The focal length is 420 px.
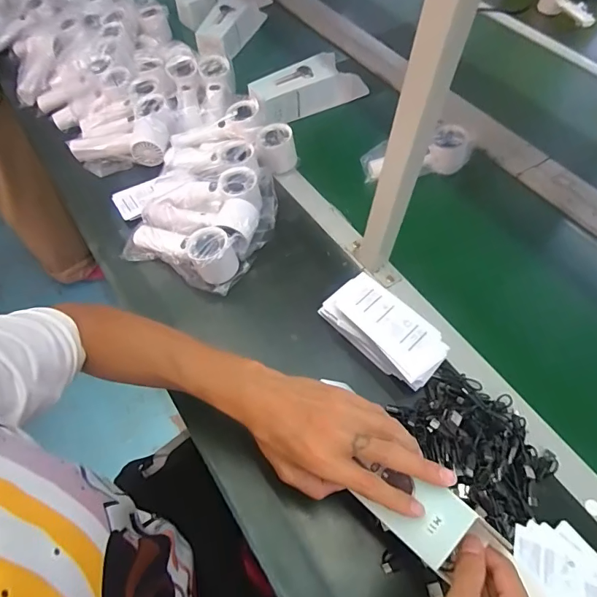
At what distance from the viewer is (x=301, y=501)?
1.540 ft

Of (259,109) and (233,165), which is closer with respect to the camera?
(233,165)

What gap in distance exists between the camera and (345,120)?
810mm

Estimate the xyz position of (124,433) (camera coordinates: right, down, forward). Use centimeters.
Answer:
(-48.4, 37.5, 117.4)

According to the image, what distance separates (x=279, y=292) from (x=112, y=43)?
24.35 inches

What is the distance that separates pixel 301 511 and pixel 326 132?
634 mm

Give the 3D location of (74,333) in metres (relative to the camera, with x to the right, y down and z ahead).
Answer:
(-0.212, 0.033, 0.400)

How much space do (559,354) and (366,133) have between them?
51.0 cm

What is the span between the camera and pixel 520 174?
734mm

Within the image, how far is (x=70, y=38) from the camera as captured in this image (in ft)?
2.76

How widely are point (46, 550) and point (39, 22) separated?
1082 mm

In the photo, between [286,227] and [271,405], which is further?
[286,227]

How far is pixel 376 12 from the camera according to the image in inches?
60.23

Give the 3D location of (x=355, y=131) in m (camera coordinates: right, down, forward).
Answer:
(0.106, -0.312, 0.789)

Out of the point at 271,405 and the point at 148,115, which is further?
the point at 148,115

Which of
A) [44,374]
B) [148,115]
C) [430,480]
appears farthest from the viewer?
[148,115]

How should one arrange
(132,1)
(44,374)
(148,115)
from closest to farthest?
(44,374), (148,115), (132,1)

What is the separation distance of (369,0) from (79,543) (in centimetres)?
177.6

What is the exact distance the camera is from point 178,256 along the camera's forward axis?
0.57 m

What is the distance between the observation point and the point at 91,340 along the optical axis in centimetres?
40.6

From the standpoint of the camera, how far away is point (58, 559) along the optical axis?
0.759ft

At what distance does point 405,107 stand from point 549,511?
43.8cm

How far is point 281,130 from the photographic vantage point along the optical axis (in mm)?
671
